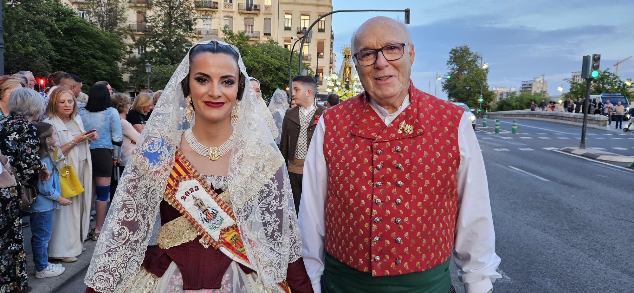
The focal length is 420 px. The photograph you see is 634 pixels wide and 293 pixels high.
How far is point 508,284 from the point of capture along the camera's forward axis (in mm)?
4105

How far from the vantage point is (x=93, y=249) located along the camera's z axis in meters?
5.05

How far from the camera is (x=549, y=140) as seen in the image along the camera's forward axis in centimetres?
2000

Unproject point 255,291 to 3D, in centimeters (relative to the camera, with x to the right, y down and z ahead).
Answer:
(-30, 71, 204)

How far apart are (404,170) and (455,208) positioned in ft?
1.17

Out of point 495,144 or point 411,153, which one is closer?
point 411,153

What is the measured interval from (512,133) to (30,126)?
78.1ft

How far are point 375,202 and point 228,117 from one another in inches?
36.7

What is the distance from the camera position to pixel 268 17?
50.9 metres

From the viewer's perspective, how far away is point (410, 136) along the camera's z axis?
192cm

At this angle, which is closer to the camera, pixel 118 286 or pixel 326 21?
pixel 118 286

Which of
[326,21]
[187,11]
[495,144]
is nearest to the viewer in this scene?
[495,144]

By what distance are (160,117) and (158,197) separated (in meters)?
0.43

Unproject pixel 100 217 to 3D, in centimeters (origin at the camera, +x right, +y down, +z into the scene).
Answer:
(-281, 92, 542)

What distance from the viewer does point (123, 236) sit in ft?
6.58

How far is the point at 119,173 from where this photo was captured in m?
6.84

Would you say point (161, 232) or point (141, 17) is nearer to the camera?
point (161, 232)

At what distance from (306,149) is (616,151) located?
605 inches

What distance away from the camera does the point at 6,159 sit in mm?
3561

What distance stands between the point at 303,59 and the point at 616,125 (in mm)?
32706

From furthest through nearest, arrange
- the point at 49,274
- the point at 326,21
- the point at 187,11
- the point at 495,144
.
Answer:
the point at 326,21, the point at 187,11, the point at 495,144, the point at 49,274

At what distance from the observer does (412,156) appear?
1876 millimetres

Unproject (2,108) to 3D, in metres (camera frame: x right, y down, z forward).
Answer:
(-3.47, -0.41, 4.60)
